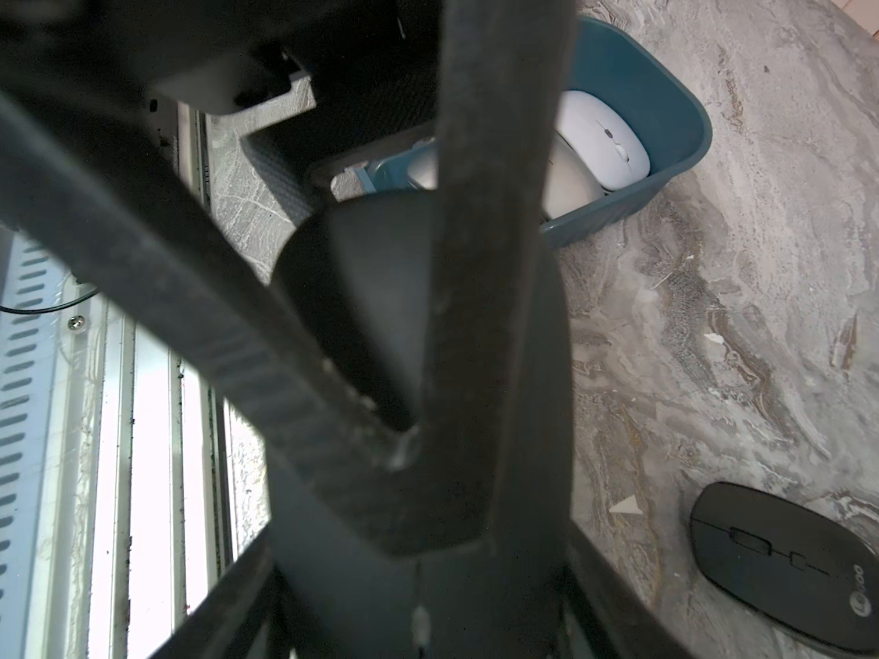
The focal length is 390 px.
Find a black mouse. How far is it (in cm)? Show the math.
Location: (789, 563)
Endpoints: (767, 616), (829, 520)
Span in the image = sqrt((829 - 767)^2 + (616 - 520)^2) = 114 px
Actual span: about 5.8 cm
Distance = focal length * actual span / span in the image = 390 * 5.8 / 114 = 19.8 cm
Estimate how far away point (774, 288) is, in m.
0.292
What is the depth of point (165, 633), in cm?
19.9
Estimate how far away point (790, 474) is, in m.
0.238
